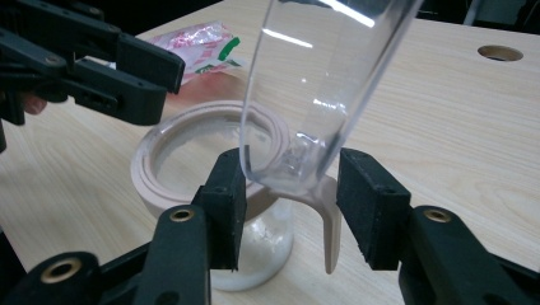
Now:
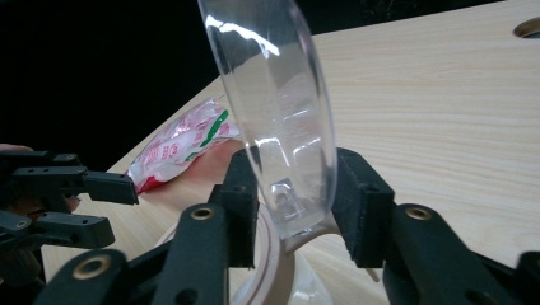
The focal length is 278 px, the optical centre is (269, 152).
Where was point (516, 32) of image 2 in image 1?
[479, 51]
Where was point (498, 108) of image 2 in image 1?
[467, 100]
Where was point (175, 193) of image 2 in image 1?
hidden
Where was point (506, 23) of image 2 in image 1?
[474, 43]
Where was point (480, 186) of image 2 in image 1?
[453, 149]
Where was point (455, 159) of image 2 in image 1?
[435, 128]
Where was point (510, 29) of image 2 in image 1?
[476, 48]
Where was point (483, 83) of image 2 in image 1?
[457, 80]
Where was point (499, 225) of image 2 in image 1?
[466, 175]
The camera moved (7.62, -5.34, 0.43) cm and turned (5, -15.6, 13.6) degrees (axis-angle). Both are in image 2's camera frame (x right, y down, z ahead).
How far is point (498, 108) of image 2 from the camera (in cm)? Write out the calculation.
Match in image 1: (467, 100)
Lens distortion: small
Corrected for the turn = (467, 100) rotated by (-5, 15.6, -13.6) degrees = (583, 47)
Parallax in x = 583 - 498 = 85 px
Pixels from centre = 583 - 269 = 314 px
Depth = (focal length · move right - pixels from centre · move ahead) / parallax = (278 · 7.62 - 314 · 0.43) / 85 = (2118.36 - 135.02) / 85 = 1983.34 / 85 = 23.3 cm
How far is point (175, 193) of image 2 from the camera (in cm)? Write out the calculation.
Match in image 1: hidden, so can't triangulate
Depth ≈ 35.8 cm
